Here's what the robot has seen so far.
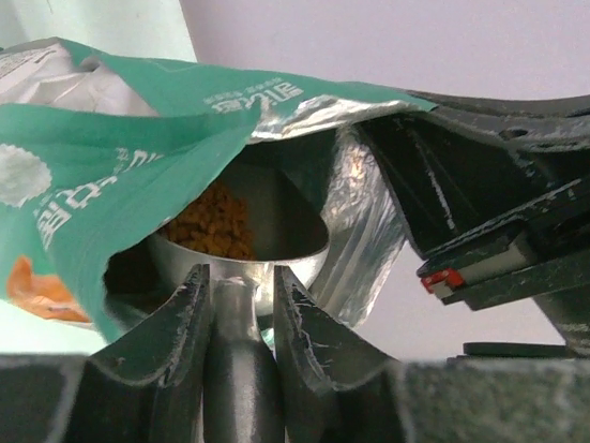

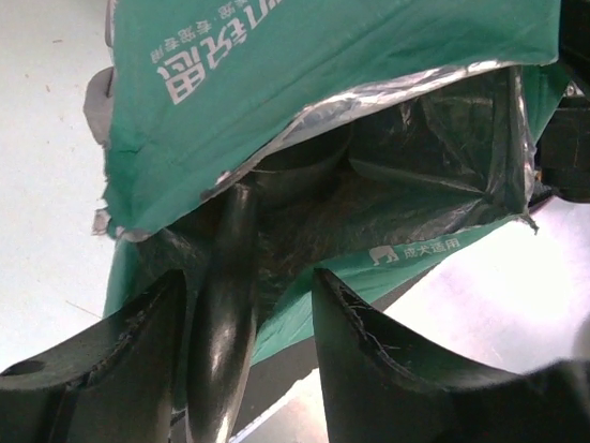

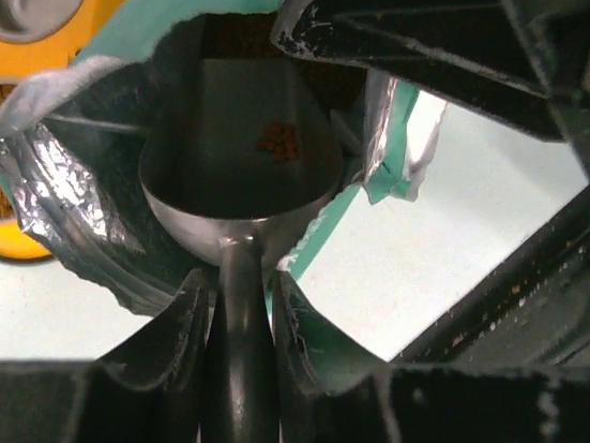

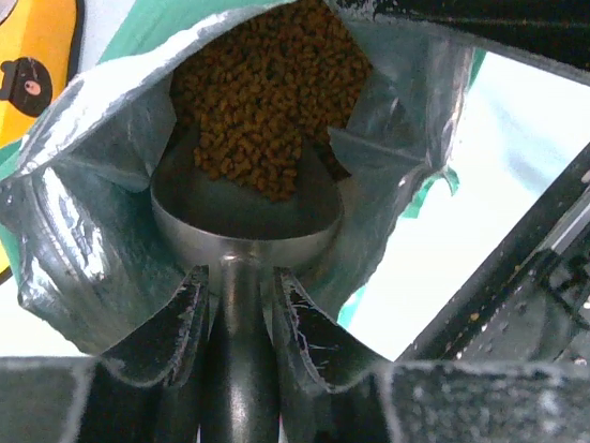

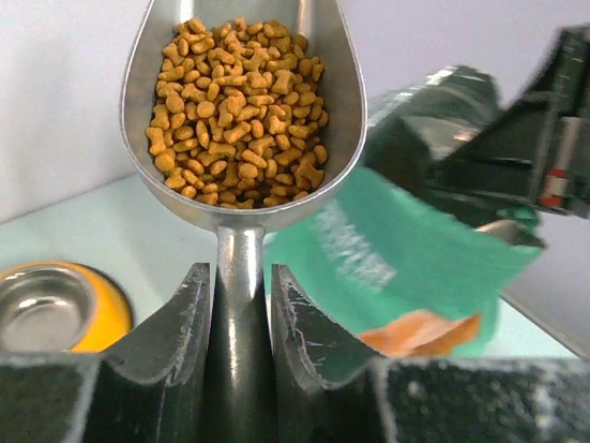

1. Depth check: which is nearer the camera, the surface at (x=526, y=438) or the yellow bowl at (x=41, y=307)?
The surface at (x=526, y=438).
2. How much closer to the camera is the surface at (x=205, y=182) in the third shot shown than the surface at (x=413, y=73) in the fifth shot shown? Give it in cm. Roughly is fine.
58 cm.
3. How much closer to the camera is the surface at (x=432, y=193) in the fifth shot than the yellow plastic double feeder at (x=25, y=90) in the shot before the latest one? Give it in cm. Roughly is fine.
6 cm.
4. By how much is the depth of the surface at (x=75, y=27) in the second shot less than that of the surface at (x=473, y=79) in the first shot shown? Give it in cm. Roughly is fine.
29 cm.
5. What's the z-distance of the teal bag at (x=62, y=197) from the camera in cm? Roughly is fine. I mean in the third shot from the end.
15 cm.
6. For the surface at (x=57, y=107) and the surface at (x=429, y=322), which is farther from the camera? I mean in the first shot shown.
The surface at (x=429, y=322).
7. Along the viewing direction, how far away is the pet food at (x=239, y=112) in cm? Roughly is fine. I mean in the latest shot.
16 cm.
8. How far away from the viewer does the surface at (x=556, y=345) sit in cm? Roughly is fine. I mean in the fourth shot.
41 cm.
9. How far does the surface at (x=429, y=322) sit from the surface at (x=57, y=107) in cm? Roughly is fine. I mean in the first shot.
70 cm.
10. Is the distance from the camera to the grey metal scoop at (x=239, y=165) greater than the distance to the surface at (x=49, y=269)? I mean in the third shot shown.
No.
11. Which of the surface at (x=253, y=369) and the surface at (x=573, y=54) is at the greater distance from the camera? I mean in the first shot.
The surface at (x=573, y=54).
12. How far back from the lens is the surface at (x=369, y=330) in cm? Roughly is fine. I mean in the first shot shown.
84 cm.
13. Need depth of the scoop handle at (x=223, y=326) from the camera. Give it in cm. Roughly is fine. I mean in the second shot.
13 cm.
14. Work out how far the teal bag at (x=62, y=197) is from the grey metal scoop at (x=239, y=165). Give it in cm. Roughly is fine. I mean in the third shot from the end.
6 cm.
